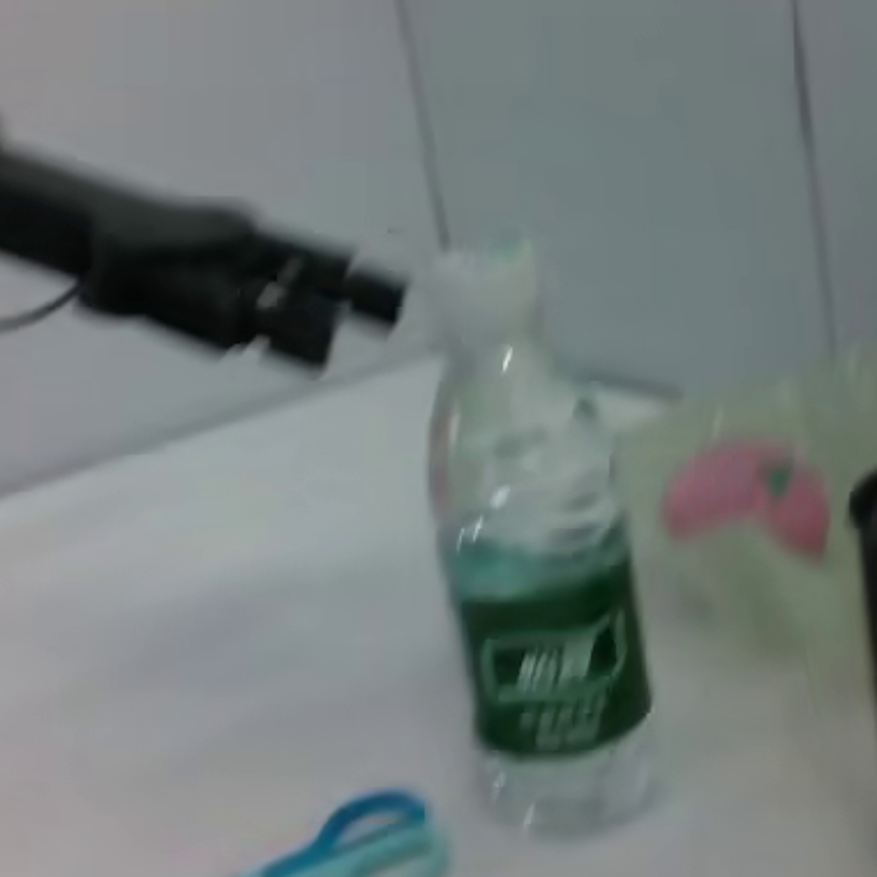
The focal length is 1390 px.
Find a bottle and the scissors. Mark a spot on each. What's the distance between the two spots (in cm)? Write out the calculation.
Bottle: pixel (531, 534), depth ≈ 41.3 cm
Scissors: pixel (379, 850), depth ≈ 43.5 cm
Difference across the image ≈ 11.1 cm
Depth difference = 43.5 − 41.3 = 2.2 cm
Total distance = √(difference across the image² + depth difference²) = √(11.1² + 2.2²) = 11.3 cm
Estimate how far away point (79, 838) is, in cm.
48.5
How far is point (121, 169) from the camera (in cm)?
89.3
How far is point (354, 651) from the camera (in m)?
0.59
